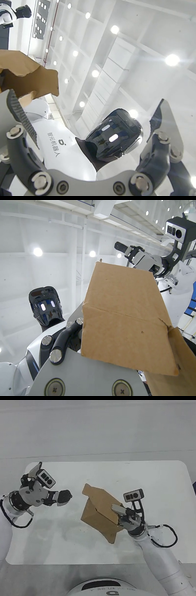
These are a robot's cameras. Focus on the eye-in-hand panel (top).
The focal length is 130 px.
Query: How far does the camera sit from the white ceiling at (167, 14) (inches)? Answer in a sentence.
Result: From the lens, the white ceiling at (167, 14) is about 149.8 inches away.
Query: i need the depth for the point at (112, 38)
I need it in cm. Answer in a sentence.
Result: The distance between the lens and the point at (112, 38) is 540.5 centimetres.
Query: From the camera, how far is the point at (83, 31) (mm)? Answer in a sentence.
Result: Relative to the camera, the point at (83, 31) sits at a depth of 5969 millimetres.
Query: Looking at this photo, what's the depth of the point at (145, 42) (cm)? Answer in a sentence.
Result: From where the picture was taken, the point at (145, 42) is about 434.1 centimetres away.
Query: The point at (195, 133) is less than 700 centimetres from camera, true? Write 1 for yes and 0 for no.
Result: 1
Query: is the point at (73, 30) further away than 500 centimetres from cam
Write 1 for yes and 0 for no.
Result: 1
